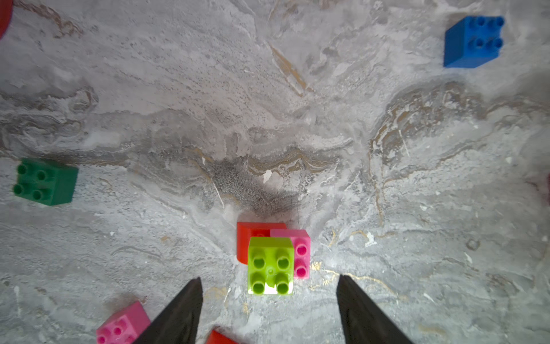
The width across the lime green lego brick seen at (270, 251) works out to 3.1 centimeters.
